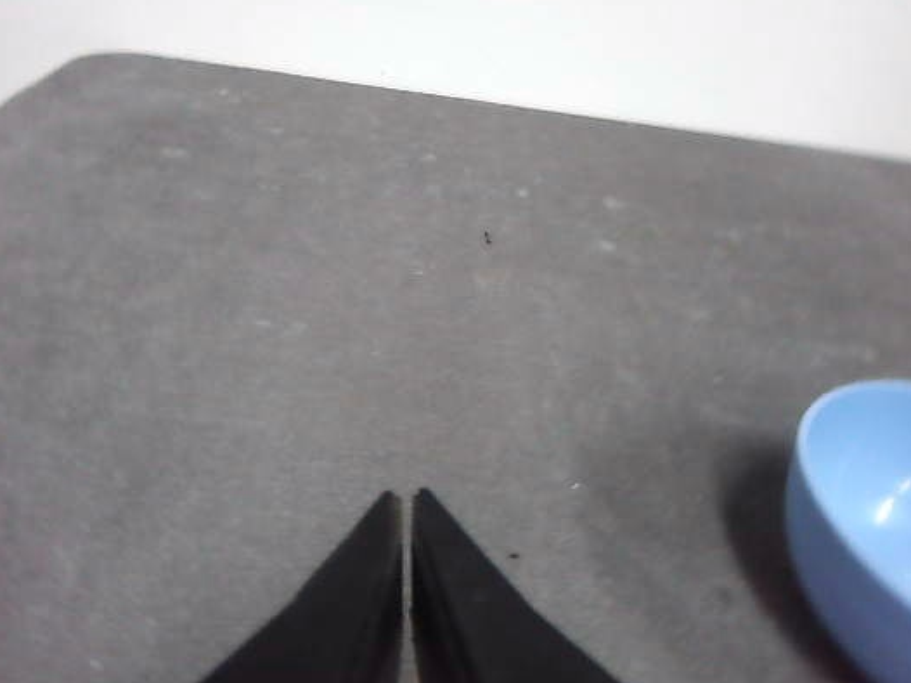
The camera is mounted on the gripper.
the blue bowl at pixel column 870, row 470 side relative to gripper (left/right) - Right.
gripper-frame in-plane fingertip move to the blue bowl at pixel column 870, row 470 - 0.171 meters right, 0.083 meters down.
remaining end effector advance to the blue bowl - 0.152 meters.
